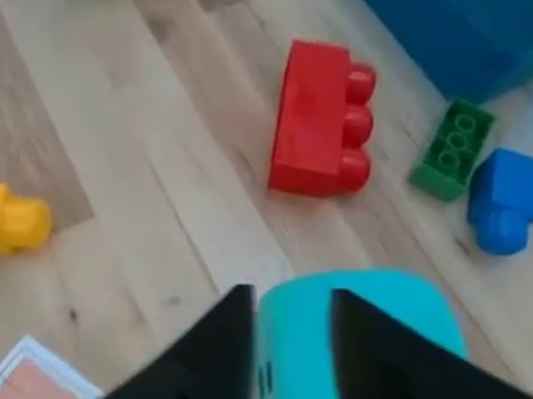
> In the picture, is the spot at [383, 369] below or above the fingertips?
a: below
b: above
a: below
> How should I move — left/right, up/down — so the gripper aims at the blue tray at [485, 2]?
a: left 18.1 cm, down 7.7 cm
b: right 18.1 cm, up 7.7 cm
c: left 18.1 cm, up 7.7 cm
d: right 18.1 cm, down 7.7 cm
b: right 18.1 cm, up 7.7 cm
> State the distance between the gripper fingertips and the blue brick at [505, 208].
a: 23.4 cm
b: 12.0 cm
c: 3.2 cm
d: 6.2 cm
a: 23.4 cm
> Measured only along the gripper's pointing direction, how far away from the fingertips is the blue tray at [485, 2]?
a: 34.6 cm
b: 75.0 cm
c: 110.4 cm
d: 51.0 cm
a: 34.6 cm
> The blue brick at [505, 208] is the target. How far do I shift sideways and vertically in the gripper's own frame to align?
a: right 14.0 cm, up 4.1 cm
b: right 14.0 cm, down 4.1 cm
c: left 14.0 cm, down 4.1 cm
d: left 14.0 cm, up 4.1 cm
b: right 14.0 cm, down 4.1 cm
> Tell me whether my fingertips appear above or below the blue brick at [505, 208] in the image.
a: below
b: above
a: below
